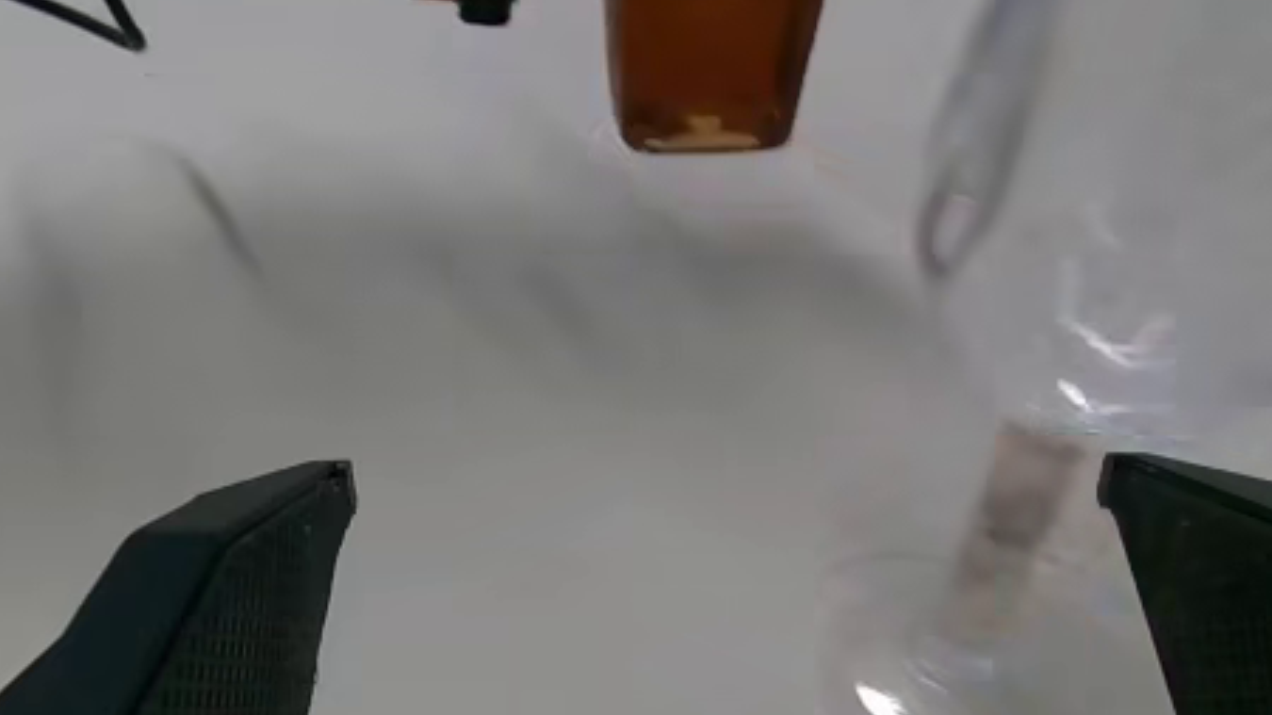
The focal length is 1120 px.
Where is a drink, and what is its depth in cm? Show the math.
Pixel: (719, 86)
Endpoints: (612, 66), (812, 44)
Apparent size = sqrt((812 - 612)^2 + (66 - 44)^2) = 201 px
True size ≈ 5.6 cm
Depth = focal length * true size / apparent size = 1120 * 5.6 / 201 = 31.2 cm
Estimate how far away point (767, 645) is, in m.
0.250
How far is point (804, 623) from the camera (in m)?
0.255
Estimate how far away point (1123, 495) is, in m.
0.101
